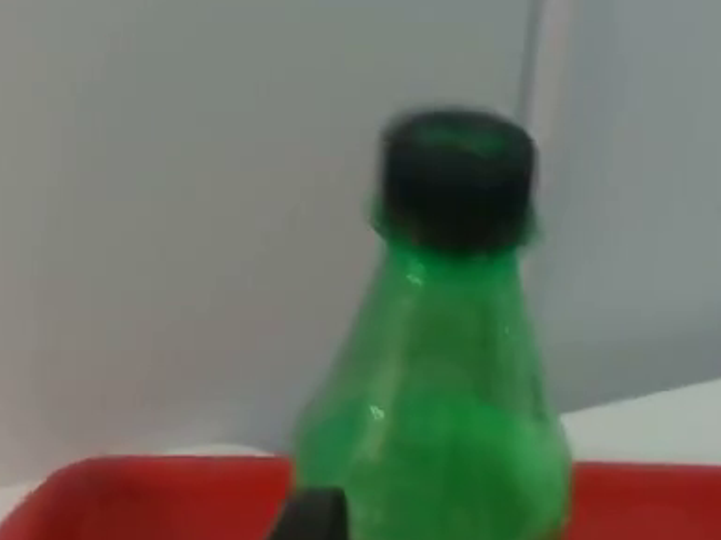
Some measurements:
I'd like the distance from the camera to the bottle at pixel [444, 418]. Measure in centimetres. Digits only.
23.1
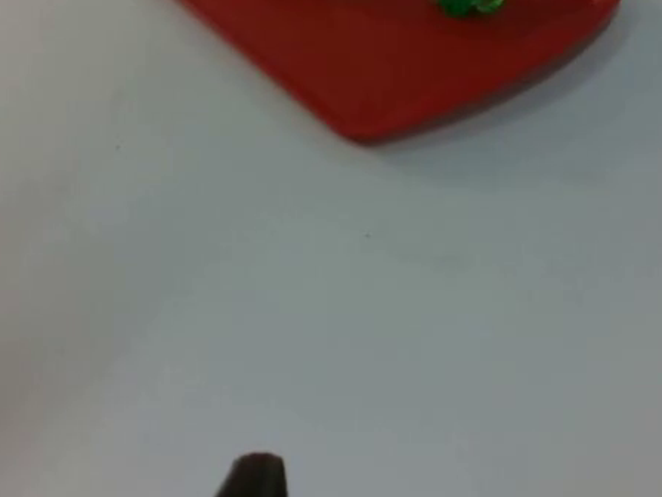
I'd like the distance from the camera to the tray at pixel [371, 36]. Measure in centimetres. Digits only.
66.8
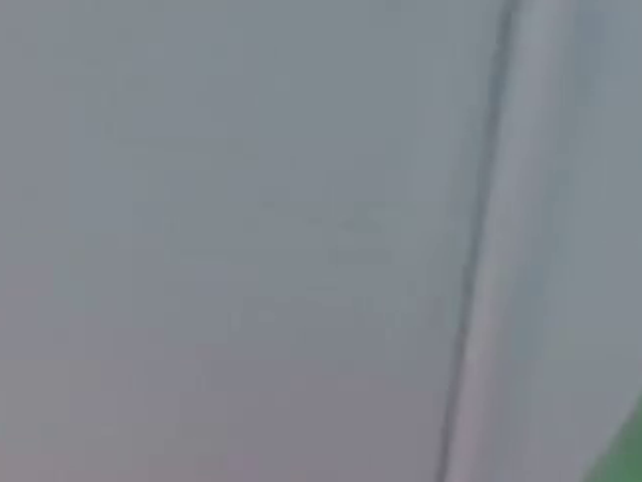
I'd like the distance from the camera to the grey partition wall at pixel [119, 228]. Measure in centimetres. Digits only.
46.1
